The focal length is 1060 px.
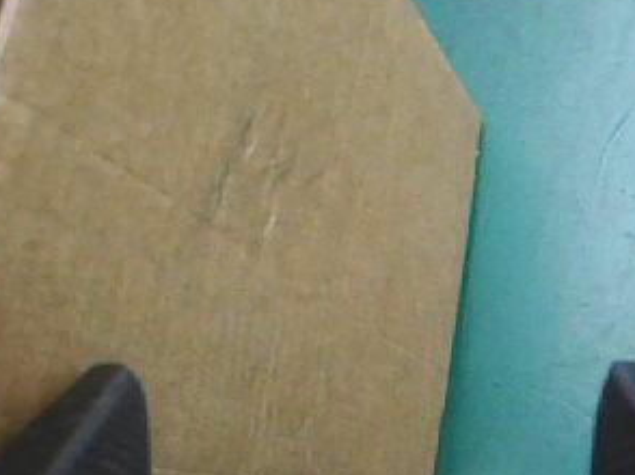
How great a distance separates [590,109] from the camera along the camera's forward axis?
0.269m

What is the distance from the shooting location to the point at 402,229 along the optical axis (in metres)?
0.222

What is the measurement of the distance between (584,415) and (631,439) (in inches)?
6.08

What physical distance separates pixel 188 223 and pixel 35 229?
31 millimetres

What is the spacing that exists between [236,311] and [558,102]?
14.5 centimetres

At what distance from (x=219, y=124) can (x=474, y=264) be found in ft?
0.457

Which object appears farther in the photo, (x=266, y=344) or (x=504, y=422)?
(x=504, y=422)

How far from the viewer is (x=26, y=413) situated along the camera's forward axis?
0.114 meters

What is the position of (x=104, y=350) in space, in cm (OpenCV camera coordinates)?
(-2.5, 1.3, 12.6)

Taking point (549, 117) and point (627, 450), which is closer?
point (627, 450)

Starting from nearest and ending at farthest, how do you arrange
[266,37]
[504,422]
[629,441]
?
[629,441] → [266,37] → [504,422]

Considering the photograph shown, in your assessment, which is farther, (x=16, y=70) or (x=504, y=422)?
(x=504, y=422)

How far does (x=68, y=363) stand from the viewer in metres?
0.120

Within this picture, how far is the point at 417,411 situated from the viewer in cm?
24.4

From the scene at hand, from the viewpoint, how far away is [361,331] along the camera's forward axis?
8.07 inches

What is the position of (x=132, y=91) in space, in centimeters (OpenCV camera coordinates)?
(-2.2, -1.7, 12.5)

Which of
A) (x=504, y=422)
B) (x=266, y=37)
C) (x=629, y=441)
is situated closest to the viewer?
(x=629, y=441)

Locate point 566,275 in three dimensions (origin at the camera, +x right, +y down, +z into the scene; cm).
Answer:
(6.2, 0.9, 26.3)

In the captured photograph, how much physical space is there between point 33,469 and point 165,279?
4.3cm

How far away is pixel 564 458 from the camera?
25.5 cm

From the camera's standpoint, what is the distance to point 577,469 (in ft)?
0.832

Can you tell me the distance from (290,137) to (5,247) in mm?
65

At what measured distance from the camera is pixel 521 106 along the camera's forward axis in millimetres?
275
